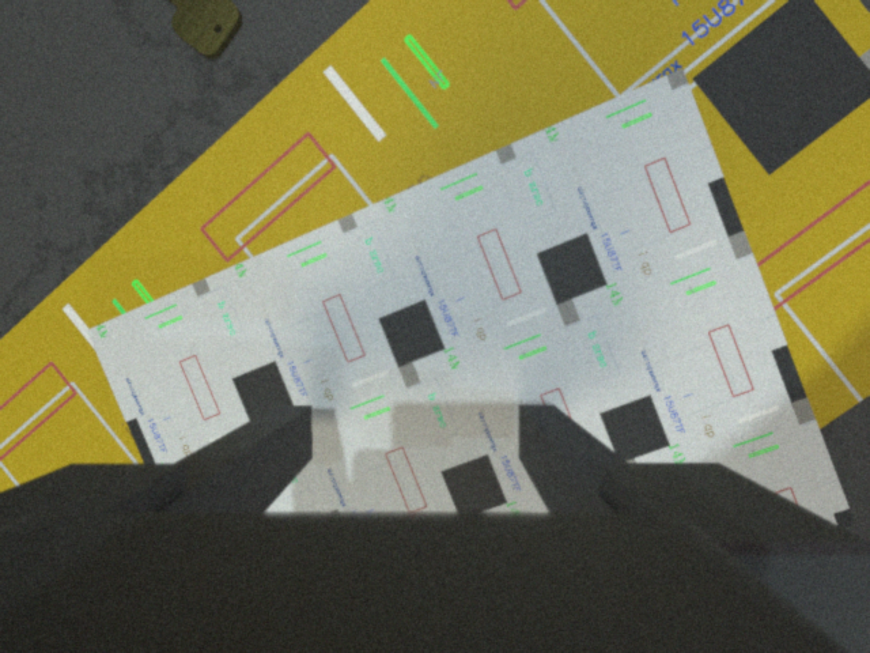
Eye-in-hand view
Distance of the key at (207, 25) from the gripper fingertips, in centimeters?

~20.3 centimeters.

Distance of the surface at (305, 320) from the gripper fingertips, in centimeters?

~7.2 centimeters.

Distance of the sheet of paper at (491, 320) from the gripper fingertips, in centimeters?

~5.8 centimeters.

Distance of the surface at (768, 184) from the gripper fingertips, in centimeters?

~18.0 centimeters.

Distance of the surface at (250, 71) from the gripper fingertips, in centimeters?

~17.9 centimeters.

